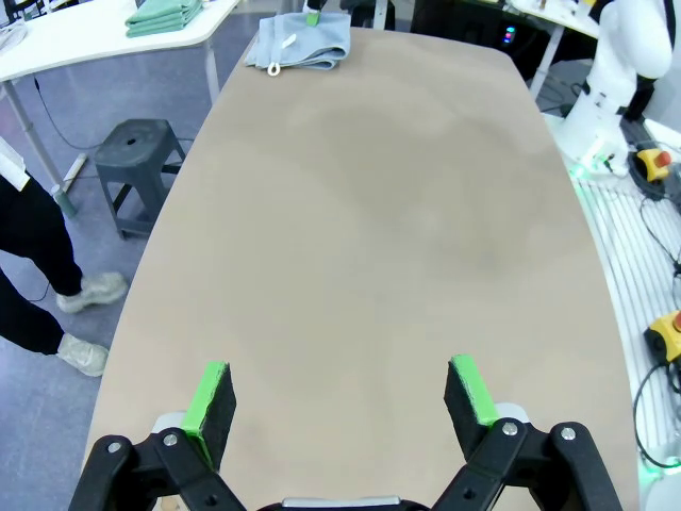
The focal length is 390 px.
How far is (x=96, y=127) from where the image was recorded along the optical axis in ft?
6.330

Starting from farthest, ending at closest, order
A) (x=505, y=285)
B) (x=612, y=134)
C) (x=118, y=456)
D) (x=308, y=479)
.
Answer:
(x=612, y=134) > (x=505, y=285) > (x=308, y=479) > (x=118, y=456)

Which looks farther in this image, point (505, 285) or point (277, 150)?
point (277, 150)

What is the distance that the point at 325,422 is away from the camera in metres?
0.336

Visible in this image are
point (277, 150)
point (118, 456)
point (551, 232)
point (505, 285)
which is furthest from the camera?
point (277, 150)

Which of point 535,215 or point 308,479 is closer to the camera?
point 308,479

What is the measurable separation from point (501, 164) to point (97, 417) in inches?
24.66

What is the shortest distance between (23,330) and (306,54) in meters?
1.082

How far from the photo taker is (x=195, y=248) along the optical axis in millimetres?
433

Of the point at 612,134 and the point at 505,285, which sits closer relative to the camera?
the point at 505,285

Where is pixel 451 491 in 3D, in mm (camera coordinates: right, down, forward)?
(24, 50, 71)

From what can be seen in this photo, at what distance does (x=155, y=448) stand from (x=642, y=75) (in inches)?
35.00

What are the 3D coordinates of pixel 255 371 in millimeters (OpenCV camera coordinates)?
(-81, 106, 359)

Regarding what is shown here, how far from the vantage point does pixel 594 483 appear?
0.208 feet

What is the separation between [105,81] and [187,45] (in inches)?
83.18

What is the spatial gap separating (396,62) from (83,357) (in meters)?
1.303

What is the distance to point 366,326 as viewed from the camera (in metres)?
0.392

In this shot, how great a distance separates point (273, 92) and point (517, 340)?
54.0 centimetres

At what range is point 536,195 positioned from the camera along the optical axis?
51.4 centimetres

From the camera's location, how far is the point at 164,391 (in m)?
0.339

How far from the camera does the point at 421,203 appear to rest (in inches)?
19.25

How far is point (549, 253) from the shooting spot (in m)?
0.457

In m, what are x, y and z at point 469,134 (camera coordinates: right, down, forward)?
(0.211, -0.206, 0.579)
